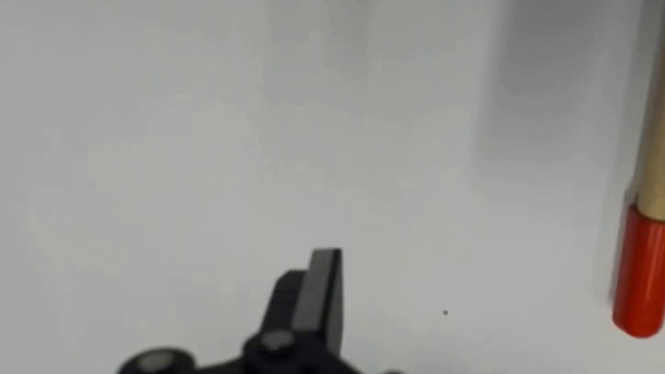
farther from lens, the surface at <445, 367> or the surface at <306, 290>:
The surface at <445, 367>
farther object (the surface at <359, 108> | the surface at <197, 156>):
The surface at <197, 156>
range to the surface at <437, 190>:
23.7cm
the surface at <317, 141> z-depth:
24.7cm
